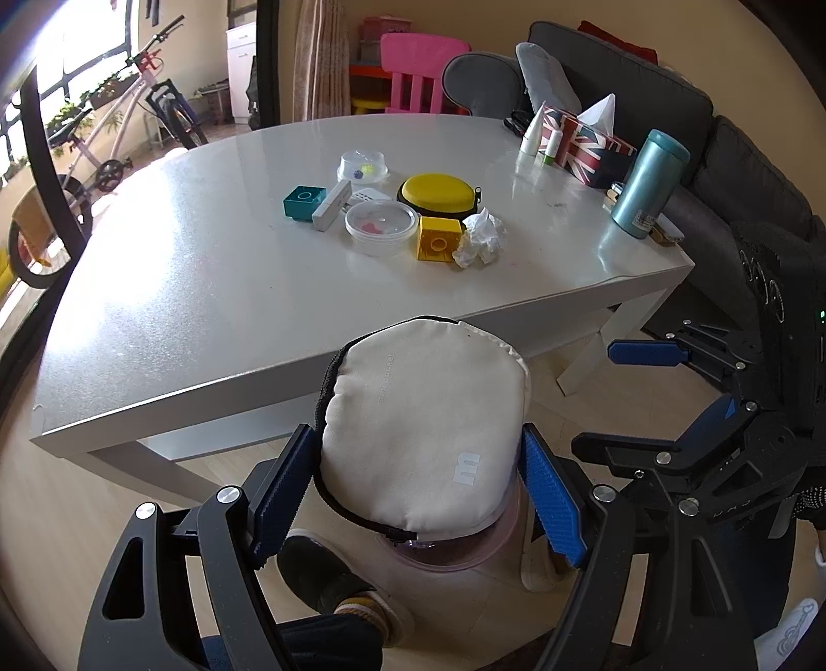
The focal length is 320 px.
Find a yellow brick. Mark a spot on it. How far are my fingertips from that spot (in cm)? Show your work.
Where the fingertips would meet: at (417, 433), depth ≈ 13.1 cm
Yellow brick: at (439, 238), depth ≈ 23.9 cm
Forward = object depth − fingertip depth = 23.9 − 13.1 = 10.8 cm
Right of the fingertips ≈ 1.7 cm
Down from the fingertips ≈ -12.3 cm
Total distance = √(forward² + right² + down²) = √(10.8² + 1.7² + (-12.3)²) = 16.5 cm
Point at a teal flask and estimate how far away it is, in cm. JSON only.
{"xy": [649, 184], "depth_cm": 29.0}
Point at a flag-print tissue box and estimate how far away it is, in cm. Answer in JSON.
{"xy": [583, 141], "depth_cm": 39.1}
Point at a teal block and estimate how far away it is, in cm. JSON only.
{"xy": [305, 202], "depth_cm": 25.3}
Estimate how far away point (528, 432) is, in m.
0.108
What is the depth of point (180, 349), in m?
0.183
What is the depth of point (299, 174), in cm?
33.0
